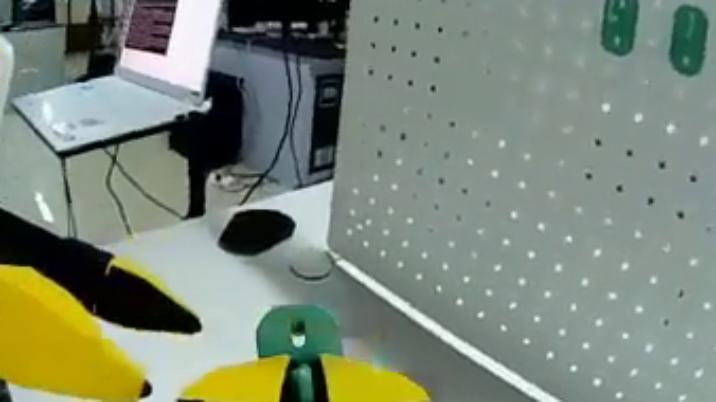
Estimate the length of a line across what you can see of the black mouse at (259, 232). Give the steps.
True span ≈ 8.9 cm
Opposite edges: (221, 232), (291, 232)
Span in pixels = 291 − 221 = 70 px
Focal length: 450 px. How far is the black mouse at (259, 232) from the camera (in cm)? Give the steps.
Distance from the camera = focal length × true span / span in pixels = 450 × 8.9 / 70 = 57.2 cm
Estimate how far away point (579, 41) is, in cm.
26.4
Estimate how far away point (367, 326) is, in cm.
41.9
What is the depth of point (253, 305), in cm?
44.0
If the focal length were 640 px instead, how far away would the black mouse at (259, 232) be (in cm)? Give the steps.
Distance from the camera = focal length × true span / span in pixels = 640 × 8.9 / 70 = 81.4 cm
